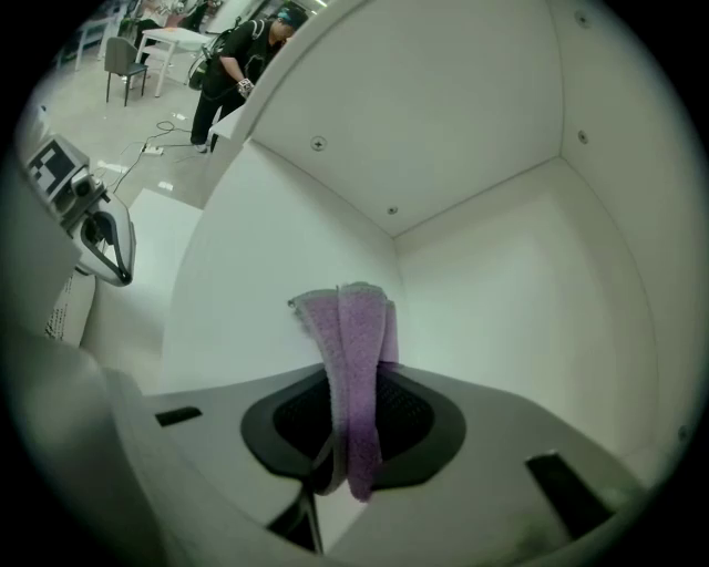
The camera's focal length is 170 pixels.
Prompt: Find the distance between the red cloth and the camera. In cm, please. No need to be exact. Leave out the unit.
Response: Not found.

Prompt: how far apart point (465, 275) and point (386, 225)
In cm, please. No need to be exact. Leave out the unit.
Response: 14

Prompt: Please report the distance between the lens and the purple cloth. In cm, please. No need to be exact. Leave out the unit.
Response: 9

